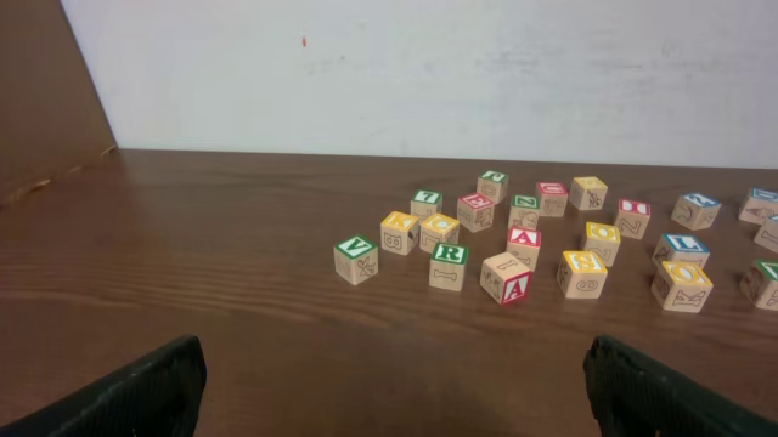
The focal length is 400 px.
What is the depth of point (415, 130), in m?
0.608
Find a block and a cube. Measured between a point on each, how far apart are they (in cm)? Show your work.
Block: at (355, 250), depth ≈ 36.1 cm
Cube: at (506, 274), depth ≈ 32.9 cm
Gap in the image plane ≈ 13.0 cm
Depth gap = 36.1 − 32.9 = 3.2 cm
Distance = √(gap in the image plane² + depth gap²) = √(13.0² + 3.2²) = 13.4 cm
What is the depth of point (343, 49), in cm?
56.1
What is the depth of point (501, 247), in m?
0.413
